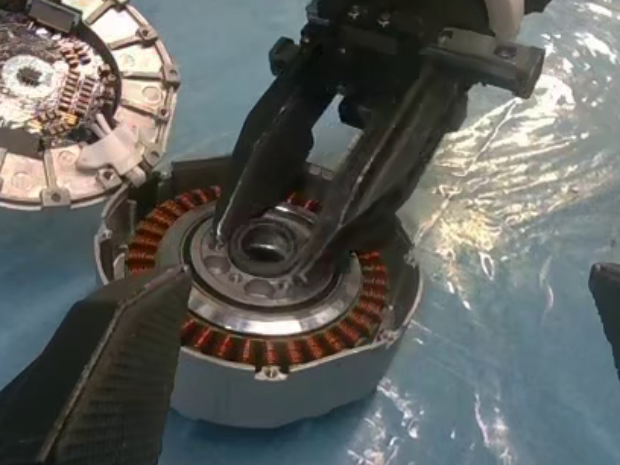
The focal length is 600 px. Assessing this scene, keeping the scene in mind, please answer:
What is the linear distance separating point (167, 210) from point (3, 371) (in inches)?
2.62

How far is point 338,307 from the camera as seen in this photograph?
166mm

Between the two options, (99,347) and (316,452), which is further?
(316,452)

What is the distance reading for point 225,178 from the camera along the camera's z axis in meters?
0.183

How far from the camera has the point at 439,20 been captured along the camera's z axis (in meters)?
0.173

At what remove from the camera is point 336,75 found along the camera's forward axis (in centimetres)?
19.7

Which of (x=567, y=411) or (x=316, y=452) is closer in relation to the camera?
(x=316, y=452)

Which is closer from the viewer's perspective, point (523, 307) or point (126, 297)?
point (126, 297)

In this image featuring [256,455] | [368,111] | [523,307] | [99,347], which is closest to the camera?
[99,347]

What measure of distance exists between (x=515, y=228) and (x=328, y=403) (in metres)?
0.159

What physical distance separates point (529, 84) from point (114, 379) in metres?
0.143

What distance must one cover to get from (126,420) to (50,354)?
0.51 inches

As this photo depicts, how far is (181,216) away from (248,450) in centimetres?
7.2

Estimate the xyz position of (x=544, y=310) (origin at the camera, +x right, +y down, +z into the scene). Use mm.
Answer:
(97, 33, 243)

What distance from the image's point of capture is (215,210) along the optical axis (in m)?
0.182

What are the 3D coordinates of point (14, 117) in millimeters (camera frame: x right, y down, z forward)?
(-88, -34, 177)

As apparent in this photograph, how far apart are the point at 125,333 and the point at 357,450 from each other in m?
0.119

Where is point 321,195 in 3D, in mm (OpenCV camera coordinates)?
(4, -12, 194)

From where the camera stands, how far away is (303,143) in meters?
0.195

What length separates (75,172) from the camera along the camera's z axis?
177 millimetres

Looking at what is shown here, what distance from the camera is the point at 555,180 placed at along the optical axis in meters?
0.329

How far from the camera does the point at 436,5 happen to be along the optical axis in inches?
6.82

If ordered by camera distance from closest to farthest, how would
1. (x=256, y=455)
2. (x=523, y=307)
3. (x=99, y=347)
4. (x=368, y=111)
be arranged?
(x=99, y=347)
(x=256, y=455)
(x=368, y=111)
(x=523, y=307)
